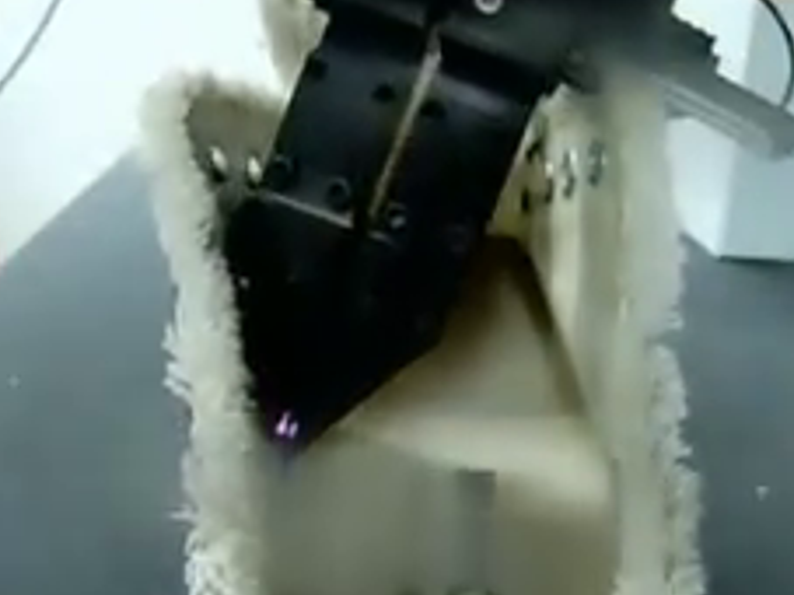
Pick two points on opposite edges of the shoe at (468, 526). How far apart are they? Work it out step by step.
Physical span: about 7.0 cm
Edge pixels: (191, 549), (693, 508)
Span in the image = sqrt((693 - 191)^2 + (549 - 508)^2) = 504 px
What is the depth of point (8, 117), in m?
1.32
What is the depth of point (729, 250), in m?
0.36
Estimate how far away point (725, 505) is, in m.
0.19
